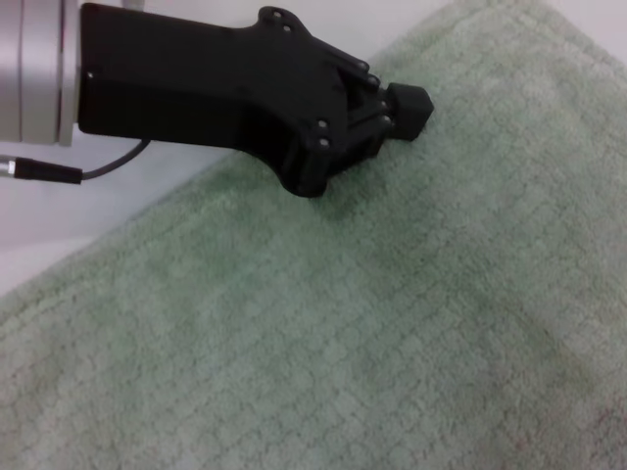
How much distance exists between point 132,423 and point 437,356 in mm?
115

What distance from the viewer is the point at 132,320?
0.787 ft

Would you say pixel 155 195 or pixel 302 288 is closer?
pixel 302 288

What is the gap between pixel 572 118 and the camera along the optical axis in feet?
0.842

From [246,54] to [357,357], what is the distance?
121 mm

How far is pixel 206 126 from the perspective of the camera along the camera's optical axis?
221 millimetres

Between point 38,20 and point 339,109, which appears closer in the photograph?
point 38,20

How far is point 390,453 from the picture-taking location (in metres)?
0.206

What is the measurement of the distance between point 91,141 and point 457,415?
212 millimetres

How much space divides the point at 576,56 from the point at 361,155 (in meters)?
0.110

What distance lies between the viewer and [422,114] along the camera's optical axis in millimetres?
251

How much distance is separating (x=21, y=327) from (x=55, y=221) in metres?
0.054

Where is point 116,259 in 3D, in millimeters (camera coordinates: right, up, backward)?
(-87, -10, -253)

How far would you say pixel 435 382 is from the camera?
215 millimetres

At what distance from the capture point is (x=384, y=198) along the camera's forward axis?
25.2 cm

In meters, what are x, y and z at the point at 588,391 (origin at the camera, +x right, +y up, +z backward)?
(0.093, -0.054, -0.207)

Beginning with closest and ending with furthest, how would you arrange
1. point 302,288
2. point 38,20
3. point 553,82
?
point 38,20 < point 302,288 < point 553,82

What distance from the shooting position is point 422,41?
0.938ft

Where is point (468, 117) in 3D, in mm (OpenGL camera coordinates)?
(66, 53, -264)

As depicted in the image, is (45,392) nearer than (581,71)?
Yes

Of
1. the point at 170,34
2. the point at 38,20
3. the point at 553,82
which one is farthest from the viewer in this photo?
the point at 553,82

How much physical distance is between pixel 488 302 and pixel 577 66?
0.396 feet

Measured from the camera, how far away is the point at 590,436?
0.201 meters
